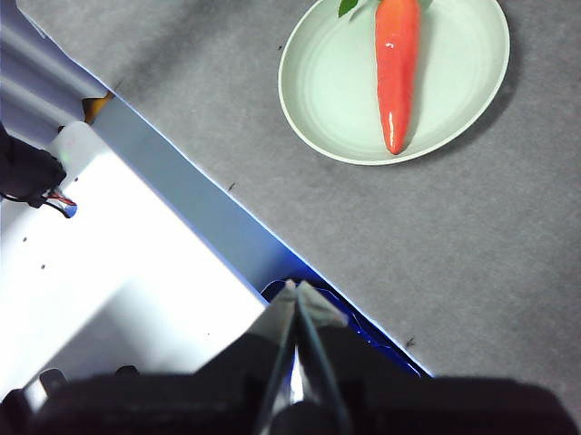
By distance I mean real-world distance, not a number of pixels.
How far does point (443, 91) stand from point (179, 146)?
0.890 ft

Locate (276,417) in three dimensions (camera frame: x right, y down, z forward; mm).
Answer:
(-4, 38, 77)

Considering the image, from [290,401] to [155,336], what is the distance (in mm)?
320

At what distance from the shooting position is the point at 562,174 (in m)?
0.310

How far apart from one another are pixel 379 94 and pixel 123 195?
293mm

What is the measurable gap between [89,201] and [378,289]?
0.341 meters

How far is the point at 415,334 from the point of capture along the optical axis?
31.5cm

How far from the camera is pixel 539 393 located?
5.6 centimetres

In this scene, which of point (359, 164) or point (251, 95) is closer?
point (359, 164)

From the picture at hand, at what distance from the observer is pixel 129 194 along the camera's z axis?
17.85 inches

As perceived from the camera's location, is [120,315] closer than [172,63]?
Yes

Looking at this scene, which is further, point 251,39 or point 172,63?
point 172,63

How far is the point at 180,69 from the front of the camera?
47.7 cm

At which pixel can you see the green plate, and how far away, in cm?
(336, 90), 39.7 cm

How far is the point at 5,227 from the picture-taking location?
50.9cm

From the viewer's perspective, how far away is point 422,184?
0.345 meters

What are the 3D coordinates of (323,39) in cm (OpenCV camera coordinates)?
(2.6, -17.9, 41.4)

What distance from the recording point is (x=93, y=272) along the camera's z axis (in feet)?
1.453
